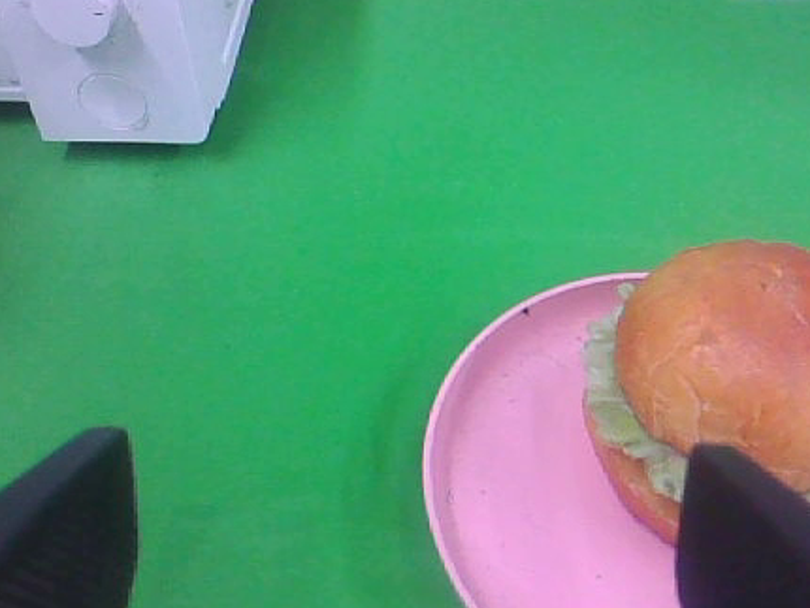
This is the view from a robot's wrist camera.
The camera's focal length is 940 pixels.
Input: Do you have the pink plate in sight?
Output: yes
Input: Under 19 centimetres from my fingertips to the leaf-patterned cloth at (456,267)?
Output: not visible
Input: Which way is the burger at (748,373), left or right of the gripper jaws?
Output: right
